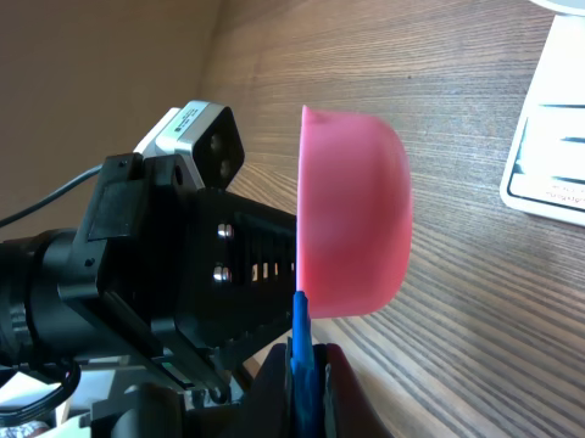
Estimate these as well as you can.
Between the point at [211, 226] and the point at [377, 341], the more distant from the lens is the point at [377, 341].
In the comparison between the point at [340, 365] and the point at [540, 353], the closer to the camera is the point at [340, 365].
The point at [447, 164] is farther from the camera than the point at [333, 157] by 18.0 centimetres.
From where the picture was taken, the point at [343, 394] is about 6.7 centimetres away.
